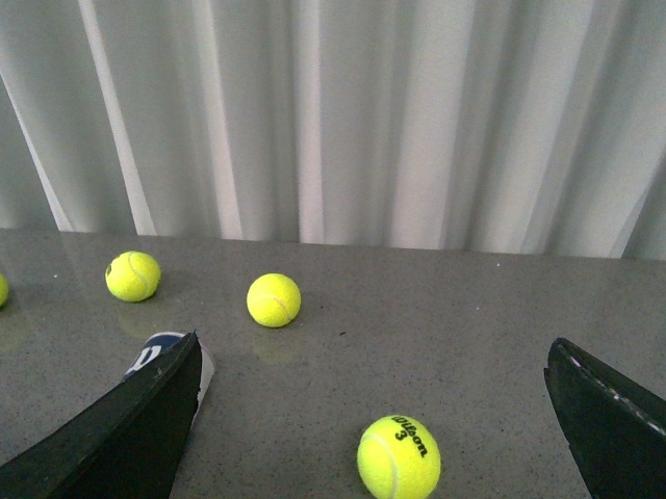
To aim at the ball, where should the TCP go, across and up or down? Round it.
right 2 inches and down 9 inches
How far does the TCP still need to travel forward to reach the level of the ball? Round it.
5 inches
